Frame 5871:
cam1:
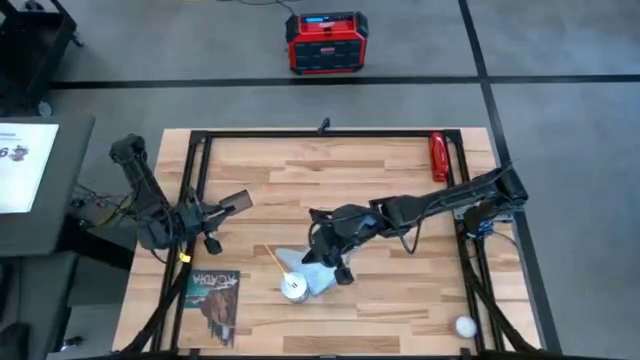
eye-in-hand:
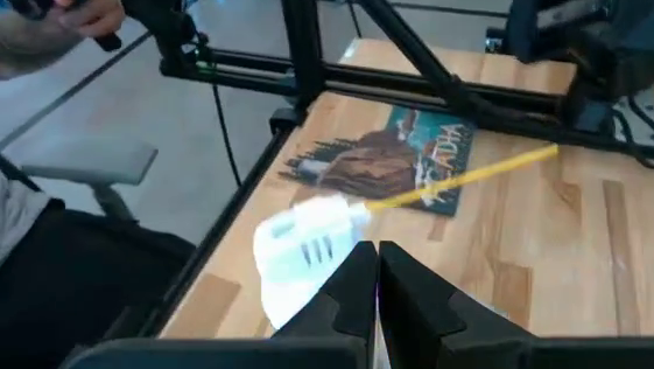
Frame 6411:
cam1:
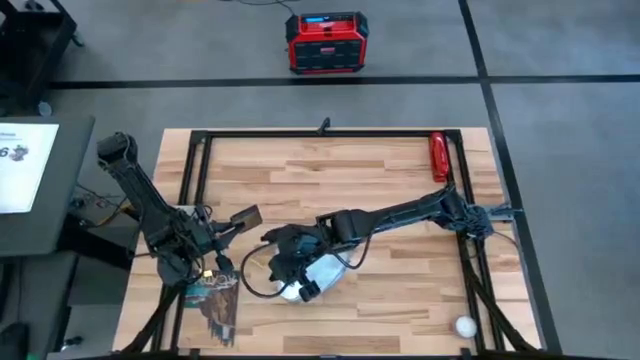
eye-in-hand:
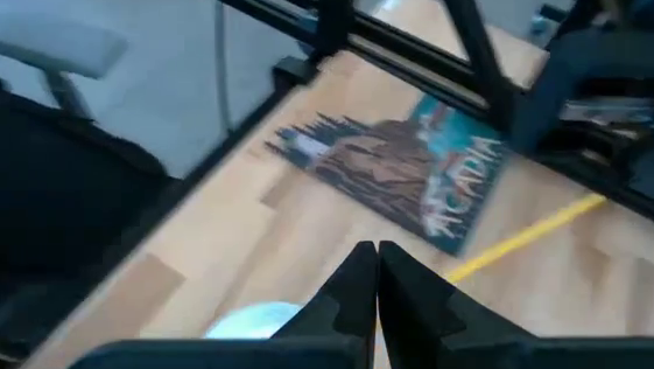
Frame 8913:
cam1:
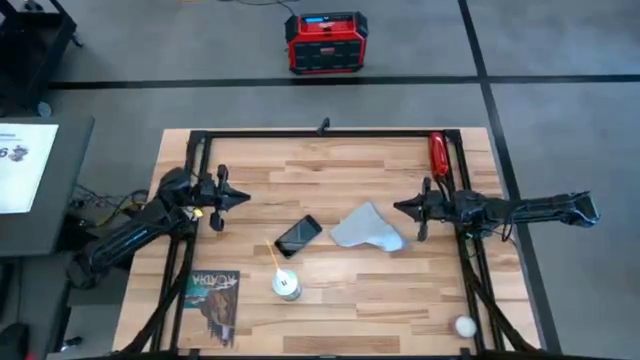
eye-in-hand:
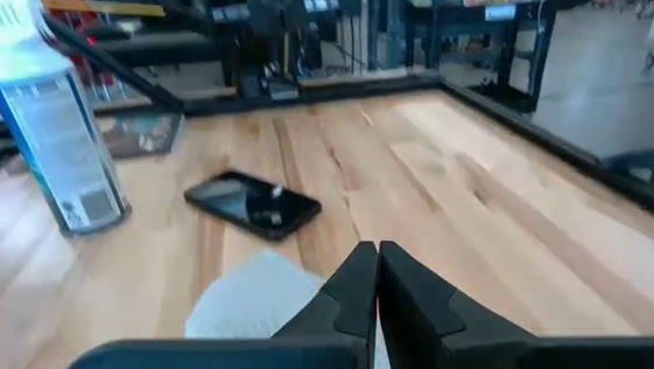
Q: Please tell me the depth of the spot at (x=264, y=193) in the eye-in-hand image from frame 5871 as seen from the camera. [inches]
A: 18.1
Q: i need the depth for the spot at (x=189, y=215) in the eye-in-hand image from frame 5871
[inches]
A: 58.5
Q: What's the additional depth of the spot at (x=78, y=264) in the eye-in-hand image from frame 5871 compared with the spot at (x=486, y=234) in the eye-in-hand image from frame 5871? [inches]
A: 6.9
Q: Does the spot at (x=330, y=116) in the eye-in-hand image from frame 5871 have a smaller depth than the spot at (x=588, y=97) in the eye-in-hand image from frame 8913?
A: Yes
